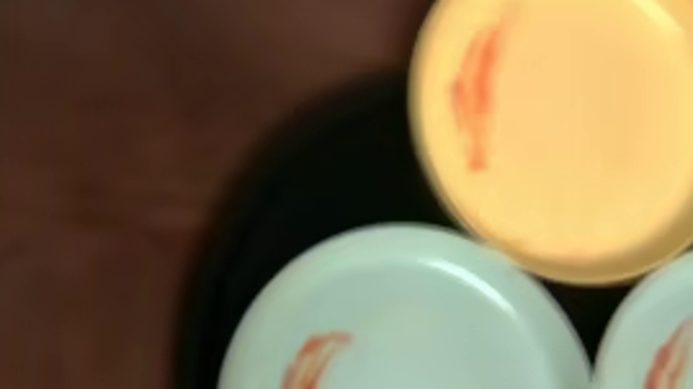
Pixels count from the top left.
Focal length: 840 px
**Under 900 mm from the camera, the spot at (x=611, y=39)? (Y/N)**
Y.

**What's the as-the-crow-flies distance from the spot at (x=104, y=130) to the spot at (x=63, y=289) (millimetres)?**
84 mm.

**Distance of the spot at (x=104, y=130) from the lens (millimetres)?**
418 mm.

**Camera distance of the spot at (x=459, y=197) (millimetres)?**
433 mm.

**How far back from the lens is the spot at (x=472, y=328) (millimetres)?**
427 mm.

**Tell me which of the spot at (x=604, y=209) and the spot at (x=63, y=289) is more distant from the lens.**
The spot at (x=604, y=209).

